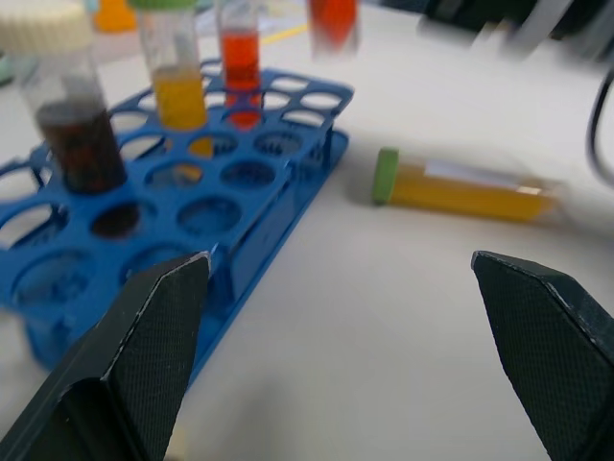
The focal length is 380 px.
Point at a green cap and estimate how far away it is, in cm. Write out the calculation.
Position in the image: (387, 167)
Edges: (380, 204), (390, 148)
Span in the image = √((390 - 380)² + (204 - 148)²) = 57 px
Actual span ≈ 3.6 cm
Distance = focal length · actual span / span in the image = 380 · 3.6 / 57 = 24.0 cm
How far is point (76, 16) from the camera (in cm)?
14.2
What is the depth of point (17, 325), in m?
0.176
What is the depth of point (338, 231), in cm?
23.3
